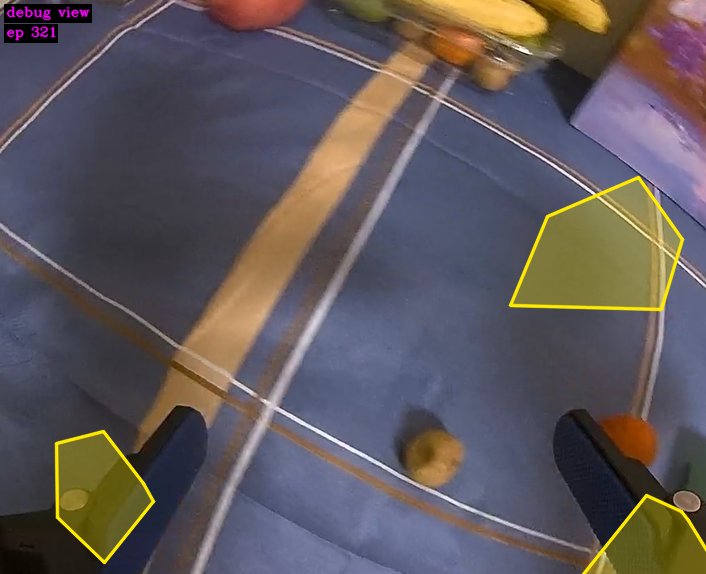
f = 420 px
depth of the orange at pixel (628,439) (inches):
6.5
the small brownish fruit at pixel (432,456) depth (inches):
6.4
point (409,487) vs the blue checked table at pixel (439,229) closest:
point (409,487)
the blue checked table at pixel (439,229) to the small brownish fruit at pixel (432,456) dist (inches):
4.7
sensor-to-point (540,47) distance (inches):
9.4
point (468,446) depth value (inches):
7.2
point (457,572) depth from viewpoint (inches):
6.2
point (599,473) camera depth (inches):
3.0
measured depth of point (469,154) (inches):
9.8
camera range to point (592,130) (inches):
11.2
